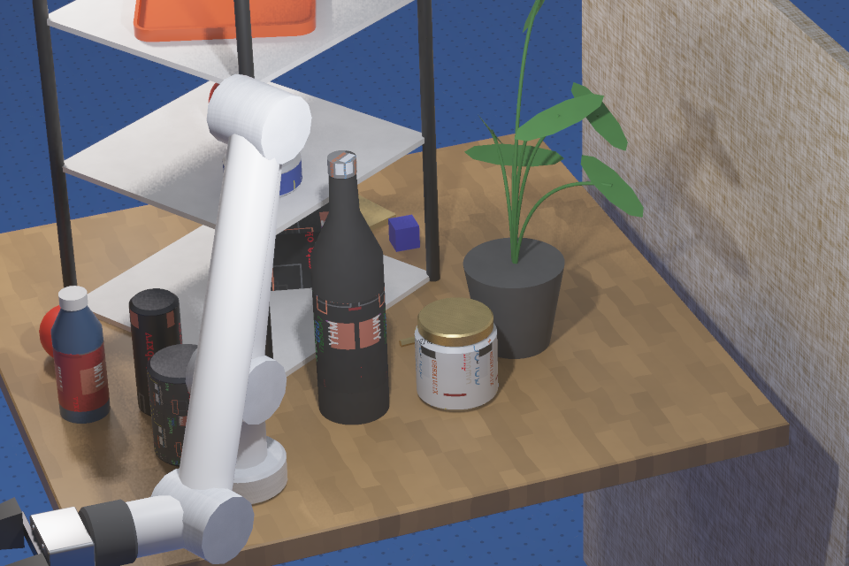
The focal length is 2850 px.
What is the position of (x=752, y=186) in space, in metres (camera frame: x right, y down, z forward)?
(0.362, -0.107, 3.143)

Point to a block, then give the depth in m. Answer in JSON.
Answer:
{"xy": [404, 233], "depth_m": 3.322}

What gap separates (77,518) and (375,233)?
2.644ft

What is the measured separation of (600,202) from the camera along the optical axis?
361.5 centimetres

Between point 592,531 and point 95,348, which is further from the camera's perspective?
point 592,531

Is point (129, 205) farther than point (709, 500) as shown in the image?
Yes

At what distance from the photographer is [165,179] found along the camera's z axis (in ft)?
10.204

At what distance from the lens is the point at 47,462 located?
2973 mm

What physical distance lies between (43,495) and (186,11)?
128.2 cm

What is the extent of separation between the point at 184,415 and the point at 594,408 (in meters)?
0.442

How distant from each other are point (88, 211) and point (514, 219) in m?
1.931

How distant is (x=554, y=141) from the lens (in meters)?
5.053

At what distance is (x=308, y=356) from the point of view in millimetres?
3125

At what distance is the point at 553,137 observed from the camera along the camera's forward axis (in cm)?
506.5

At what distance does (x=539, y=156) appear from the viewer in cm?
310.2

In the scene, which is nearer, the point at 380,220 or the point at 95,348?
the point at 95,348

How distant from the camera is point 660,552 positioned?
366.3cm

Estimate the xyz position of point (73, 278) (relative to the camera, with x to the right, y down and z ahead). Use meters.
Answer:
(-0.396, -0.005, 3.216)
